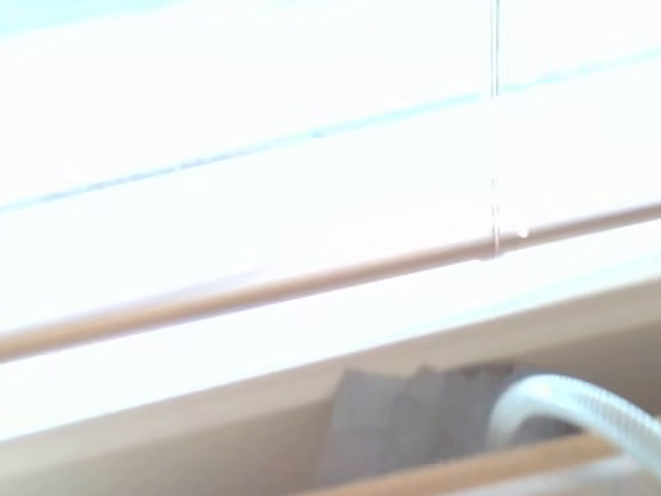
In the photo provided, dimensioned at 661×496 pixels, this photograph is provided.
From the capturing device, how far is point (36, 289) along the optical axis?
0.432 metres

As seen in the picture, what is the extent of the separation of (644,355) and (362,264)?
0.163m

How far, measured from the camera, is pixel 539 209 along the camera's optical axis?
44.2cm

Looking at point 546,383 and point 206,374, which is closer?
point 546,383

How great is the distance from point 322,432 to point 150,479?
90 millimetres

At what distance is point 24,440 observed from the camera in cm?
49.0

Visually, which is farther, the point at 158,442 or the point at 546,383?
the point at 158,442

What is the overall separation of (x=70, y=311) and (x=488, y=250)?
7.22 inches

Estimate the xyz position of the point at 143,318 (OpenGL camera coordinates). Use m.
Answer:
(-0.081, -0.031, -0.445)

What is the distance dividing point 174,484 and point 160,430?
0.135 ft

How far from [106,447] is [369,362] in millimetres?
135

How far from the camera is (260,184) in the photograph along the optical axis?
437mm

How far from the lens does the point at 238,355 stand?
1.566 feet

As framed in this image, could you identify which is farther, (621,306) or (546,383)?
(621,306)

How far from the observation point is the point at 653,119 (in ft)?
1.440

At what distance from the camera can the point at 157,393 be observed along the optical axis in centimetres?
48.4

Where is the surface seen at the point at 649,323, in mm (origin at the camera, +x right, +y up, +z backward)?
(156, -37, -497)

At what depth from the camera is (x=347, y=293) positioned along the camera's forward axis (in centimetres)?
46.8

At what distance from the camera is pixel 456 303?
0.474 metres

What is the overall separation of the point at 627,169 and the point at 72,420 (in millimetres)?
279

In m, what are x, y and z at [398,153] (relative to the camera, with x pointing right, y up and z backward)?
(0.029, 0.040, -0.434)
